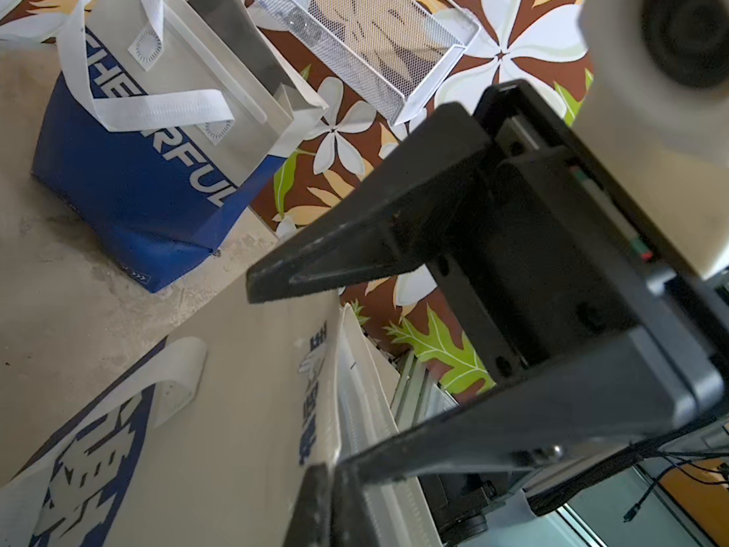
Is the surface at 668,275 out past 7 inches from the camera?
no
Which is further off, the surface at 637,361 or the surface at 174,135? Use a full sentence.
As for the surface at 637,361 and the surface at 174,135, the farther away is the surface at 174,135.
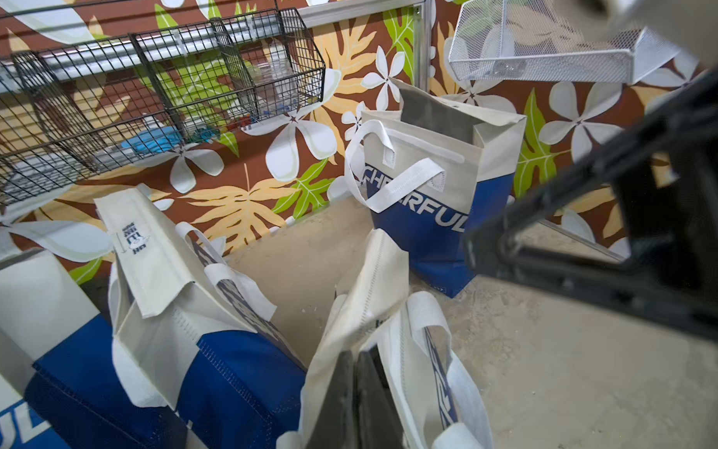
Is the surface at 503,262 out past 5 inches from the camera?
no
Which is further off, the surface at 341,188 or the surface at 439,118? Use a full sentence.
As for the surface at 341,188 and the surface at 439,118, the farther away is the surface at 341,188.
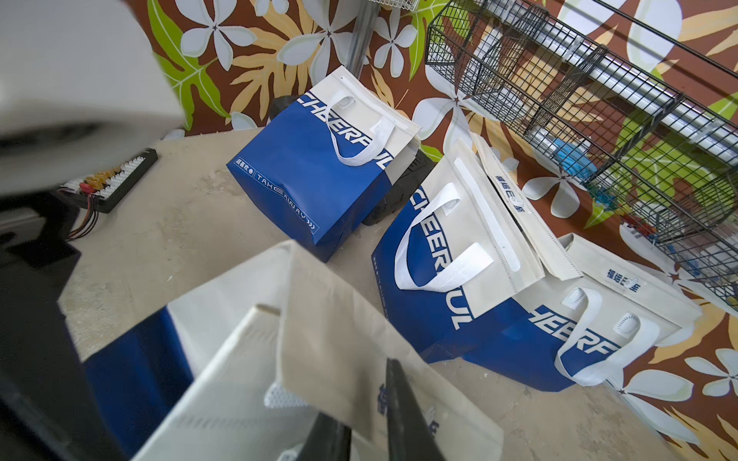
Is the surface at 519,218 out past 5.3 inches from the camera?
yes
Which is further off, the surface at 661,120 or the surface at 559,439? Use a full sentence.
As for the surface at 661,120 and the surface at 559,439, the farther away is the surface at 559,439.
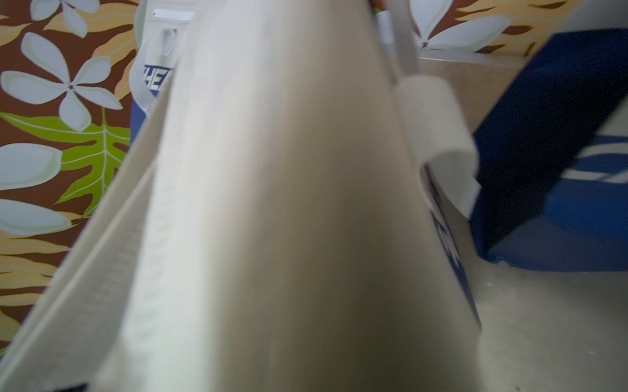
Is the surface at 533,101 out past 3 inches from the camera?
yes
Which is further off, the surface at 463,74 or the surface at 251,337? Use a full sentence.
As for the surface at 463,74 and the surface at 251,337, the farther away is the surface at 463,74.
